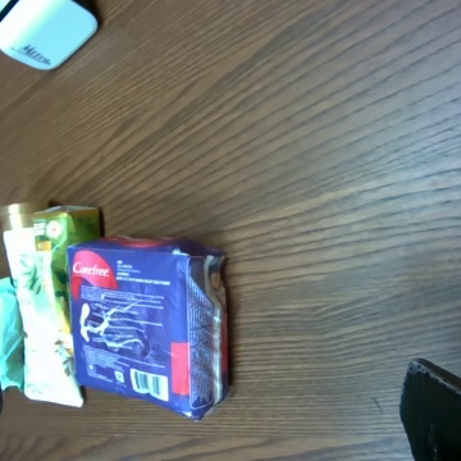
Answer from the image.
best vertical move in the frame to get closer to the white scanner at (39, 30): up
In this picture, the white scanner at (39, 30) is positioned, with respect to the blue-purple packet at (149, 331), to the left.
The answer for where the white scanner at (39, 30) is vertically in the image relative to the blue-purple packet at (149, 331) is up.
